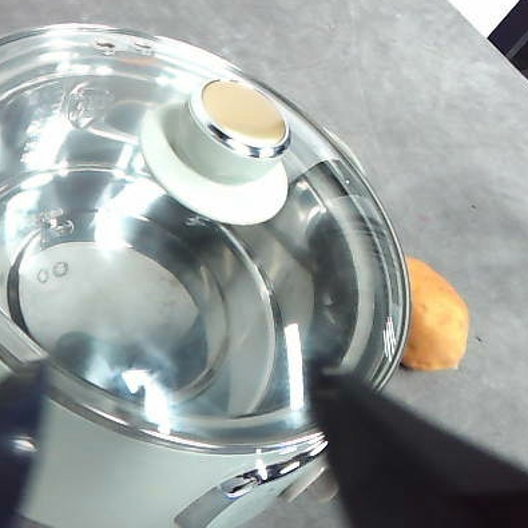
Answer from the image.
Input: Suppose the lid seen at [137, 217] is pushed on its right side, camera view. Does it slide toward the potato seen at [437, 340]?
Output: no
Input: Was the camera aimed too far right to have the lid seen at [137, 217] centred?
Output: yes
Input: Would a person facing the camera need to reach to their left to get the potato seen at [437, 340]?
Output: yes
